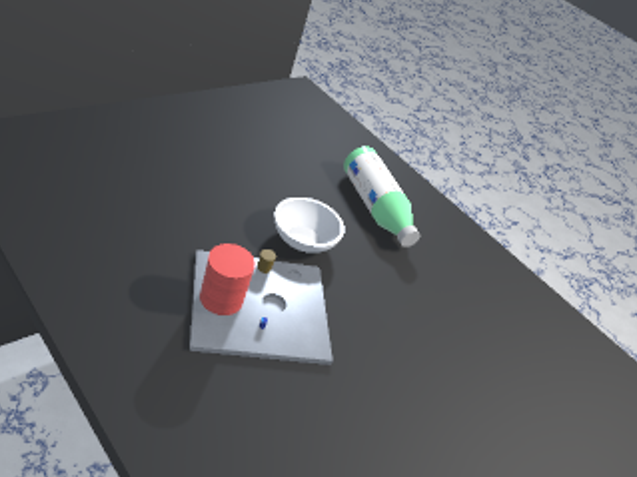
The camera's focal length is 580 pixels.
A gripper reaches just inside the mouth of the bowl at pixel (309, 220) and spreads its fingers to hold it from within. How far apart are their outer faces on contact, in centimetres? 8.9 cm
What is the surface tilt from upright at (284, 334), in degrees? 90°
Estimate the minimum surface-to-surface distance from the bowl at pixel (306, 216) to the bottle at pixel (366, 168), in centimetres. 7.4 cm
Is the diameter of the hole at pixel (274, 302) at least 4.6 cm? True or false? false
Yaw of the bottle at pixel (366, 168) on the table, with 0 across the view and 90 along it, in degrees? 68°
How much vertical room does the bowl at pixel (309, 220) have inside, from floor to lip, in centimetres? 3.2 cm
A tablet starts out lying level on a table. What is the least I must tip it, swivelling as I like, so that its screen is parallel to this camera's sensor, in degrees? 51°
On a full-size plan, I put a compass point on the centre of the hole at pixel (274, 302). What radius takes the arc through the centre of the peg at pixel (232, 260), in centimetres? 6.6 cm
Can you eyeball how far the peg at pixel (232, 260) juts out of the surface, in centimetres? 6.6 cm
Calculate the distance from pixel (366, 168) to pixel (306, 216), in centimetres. 14.0 cm
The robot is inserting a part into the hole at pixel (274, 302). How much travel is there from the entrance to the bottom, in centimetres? 0.7 cm
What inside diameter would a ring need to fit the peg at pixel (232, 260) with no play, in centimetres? 5.3 cm
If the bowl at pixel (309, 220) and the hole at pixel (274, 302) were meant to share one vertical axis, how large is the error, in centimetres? 14.0 cm
